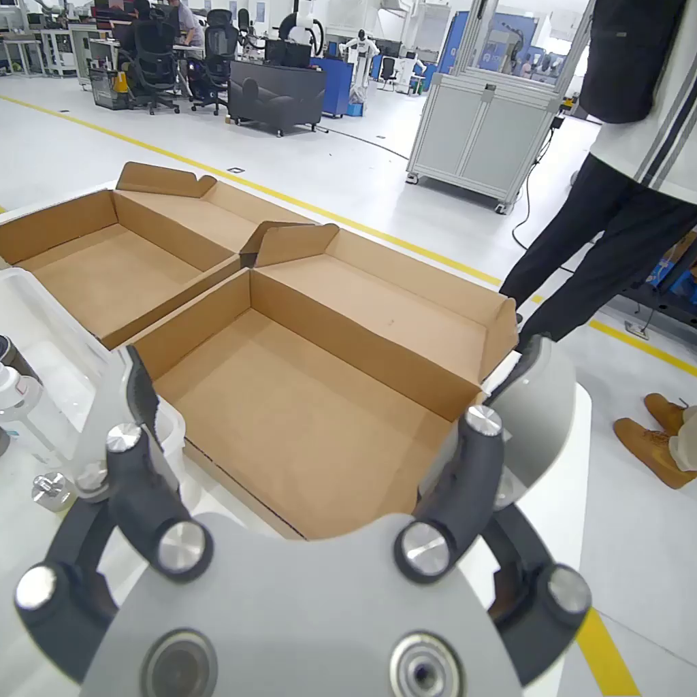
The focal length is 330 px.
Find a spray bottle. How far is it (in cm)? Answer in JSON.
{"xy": [19, 406], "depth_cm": 23.9}
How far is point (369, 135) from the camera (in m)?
3.46
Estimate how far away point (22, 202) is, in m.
1.69
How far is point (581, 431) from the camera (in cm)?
38.4
